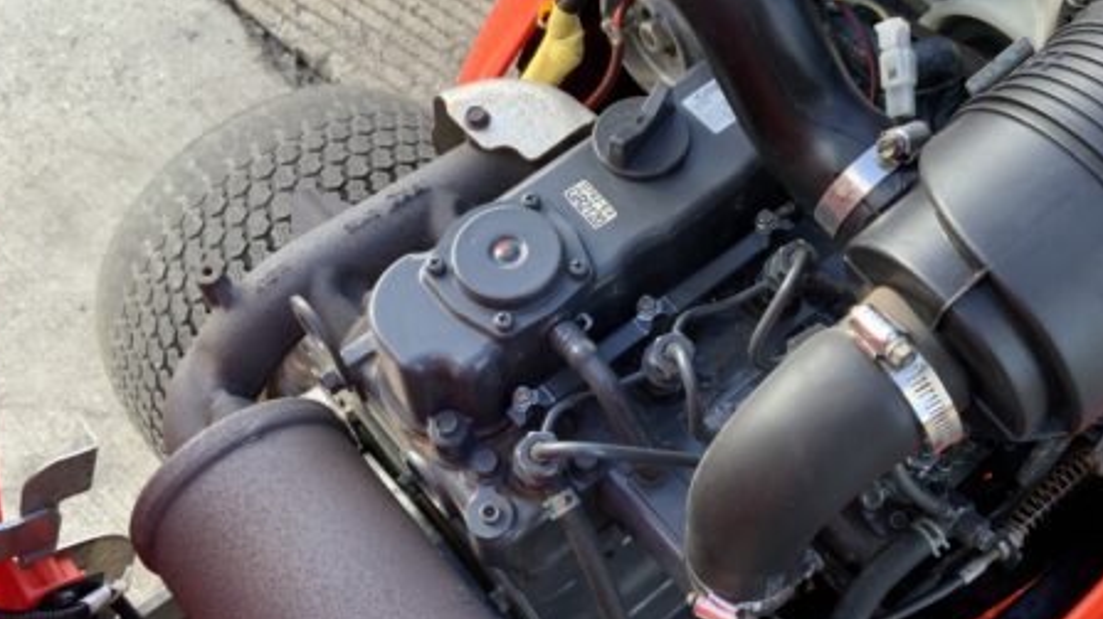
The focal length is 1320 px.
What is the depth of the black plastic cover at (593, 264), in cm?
63.3
